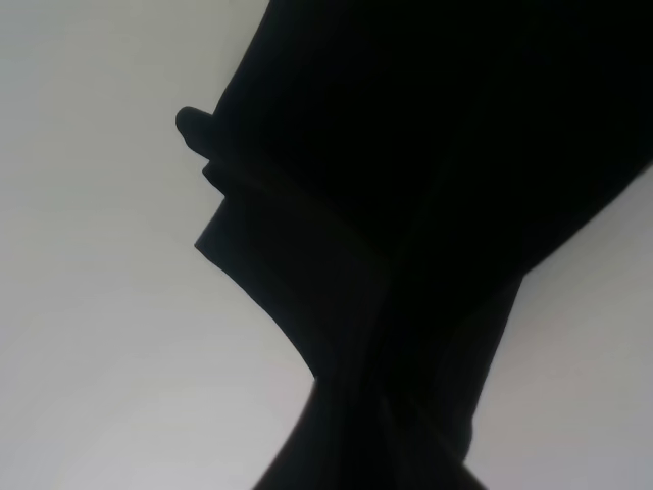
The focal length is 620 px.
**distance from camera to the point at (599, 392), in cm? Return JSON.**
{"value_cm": 27.9}

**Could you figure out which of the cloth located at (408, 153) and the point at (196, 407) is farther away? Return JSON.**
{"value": "point at (196, 407)"}

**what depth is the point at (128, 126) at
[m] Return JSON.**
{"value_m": 0.320}

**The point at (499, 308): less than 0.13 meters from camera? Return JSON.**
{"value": false}

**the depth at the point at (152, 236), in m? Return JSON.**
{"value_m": 0.324}

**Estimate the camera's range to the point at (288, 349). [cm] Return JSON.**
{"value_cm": 31.5}

